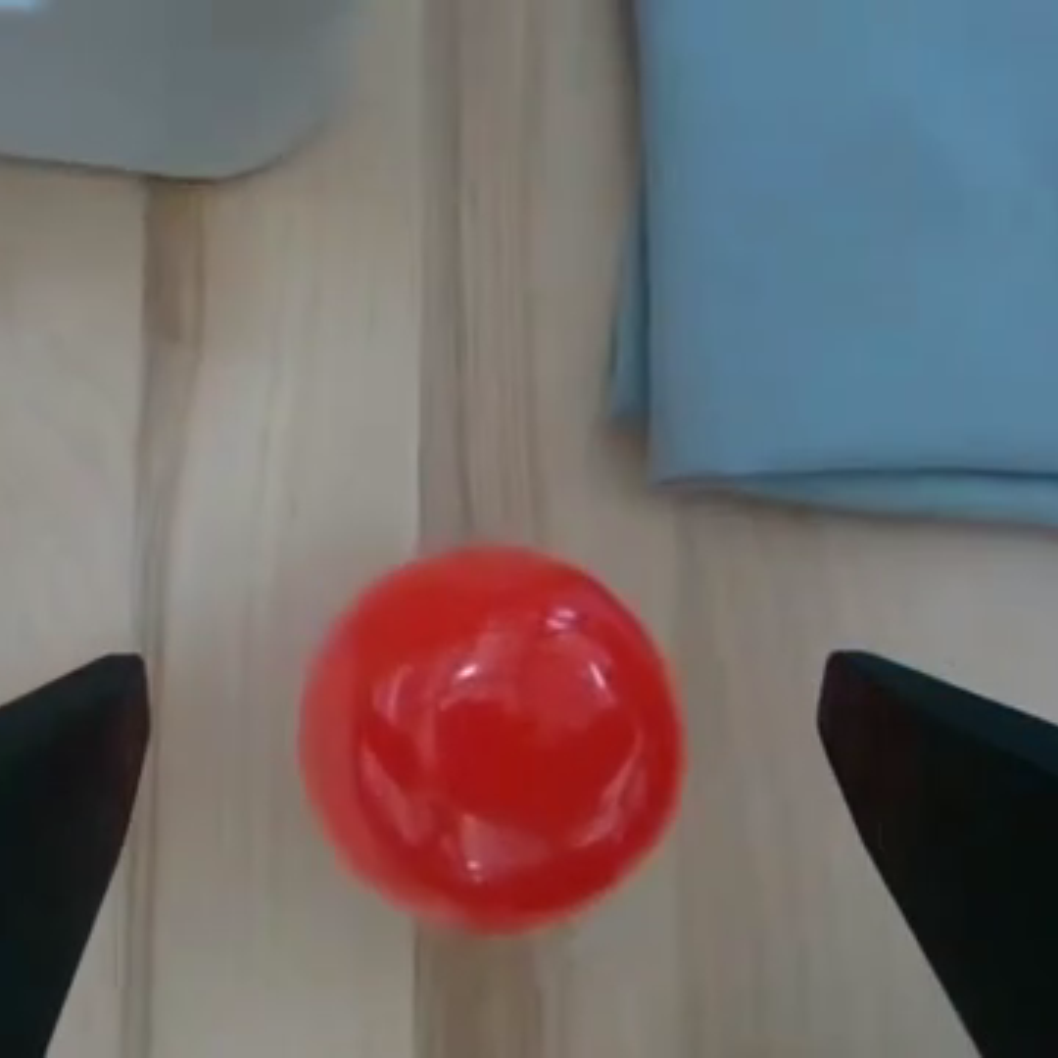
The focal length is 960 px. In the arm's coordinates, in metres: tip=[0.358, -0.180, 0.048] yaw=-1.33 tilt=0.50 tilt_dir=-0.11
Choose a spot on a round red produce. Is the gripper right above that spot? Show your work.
Round red produce: at (486, 730)
Spot straight below the gripper: (460, 696)
Gap right in the image ≈ 0.003 m
Gap up in the image ≈ -0.005 m
Image right, in the arm's axes = (cos(yaw), sin(yaw)) = (cos(-1.33), sin(-1.33)) = (0.238, -0.971)
Image up, in the arm's axes = (-sin(yaw), cos(yaw)) = (0.971, 0.238)
Move = gap right * image right + gap up * image up = 0.003 * (0.238, -0.971) + (-0.005) * (0.971, 0.238) = (-0.004, -0.004) m
Goal = tip + move = (0.358, -0.180) + (-0.004, -0.004) = (0.354, -0.184) m
Distance to move = sqrt((-0.004)^2 + (-0.004)^2) = 0.006 m
Lined up (within 0.02 m)? 0.006 < 0.02, so yes
